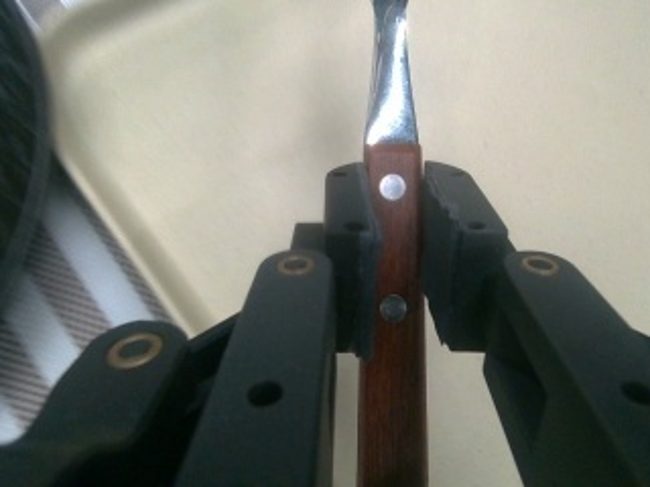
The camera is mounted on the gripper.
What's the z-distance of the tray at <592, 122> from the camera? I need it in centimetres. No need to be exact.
18cm.
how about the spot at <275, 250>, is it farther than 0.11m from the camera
Yes.
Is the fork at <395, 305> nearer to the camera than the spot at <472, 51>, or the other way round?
The fork at <395, 305>.
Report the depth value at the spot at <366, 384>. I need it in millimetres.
97mm.
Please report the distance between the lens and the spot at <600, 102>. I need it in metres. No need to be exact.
0.18m.
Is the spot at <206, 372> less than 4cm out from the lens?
No.
